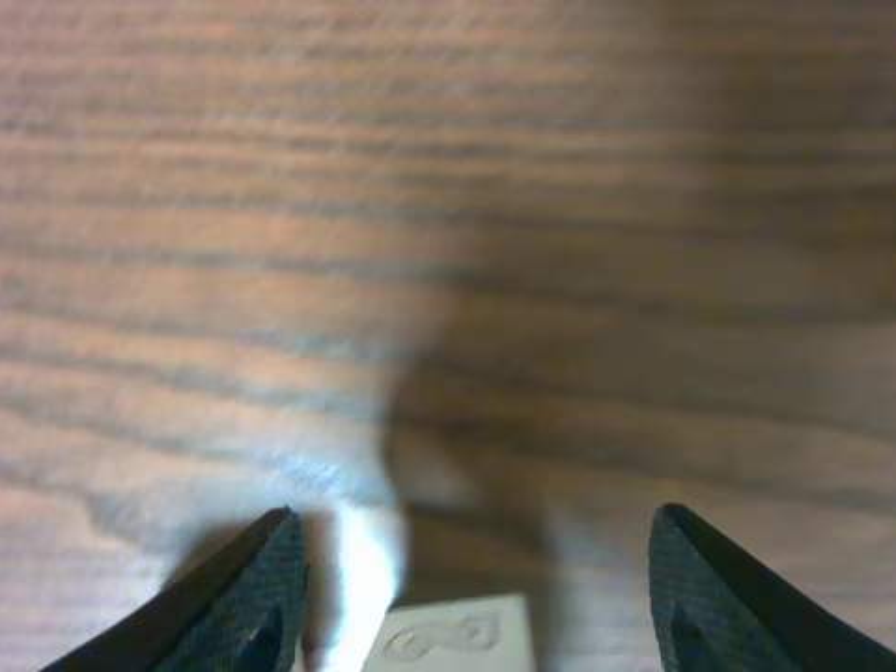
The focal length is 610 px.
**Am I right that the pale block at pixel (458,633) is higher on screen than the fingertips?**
no

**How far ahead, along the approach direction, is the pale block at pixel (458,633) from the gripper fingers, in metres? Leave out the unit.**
0.014

